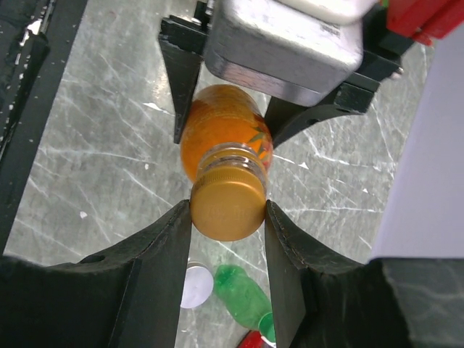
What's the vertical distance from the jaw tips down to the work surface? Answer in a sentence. The tips are 29.8 centimetres up.
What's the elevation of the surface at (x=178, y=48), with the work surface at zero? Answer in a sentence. Its height is 29.9 centimetres.
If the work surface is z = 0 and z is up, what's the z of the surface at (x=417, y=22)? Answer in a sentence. Its height is 38.0 centimetres.
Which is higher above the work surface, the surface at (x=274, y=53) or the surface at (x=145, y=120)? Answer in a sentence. It's the surface at (x=274, y=53).
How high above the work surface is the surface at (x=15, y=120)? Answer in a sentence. It's 0.0 centimetres up.
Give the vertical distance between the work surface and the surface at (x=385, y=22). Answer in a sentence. It's 37.2 centimetres up.
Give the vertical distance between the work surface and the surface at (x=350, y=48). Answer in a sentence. Its height is 37.2 centimetres.
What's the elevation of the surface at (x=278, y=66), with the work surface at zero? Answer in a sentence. Its height is 36.1 centimetres.
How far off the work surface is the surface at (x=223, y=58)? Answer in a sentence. Its height is 35.3 centimetres.
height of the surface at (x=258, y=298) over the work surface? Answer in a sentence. It's 11.0 centimetres up.
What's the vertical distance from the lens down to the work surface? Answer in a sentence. The camera is at 42.9 centimetres.
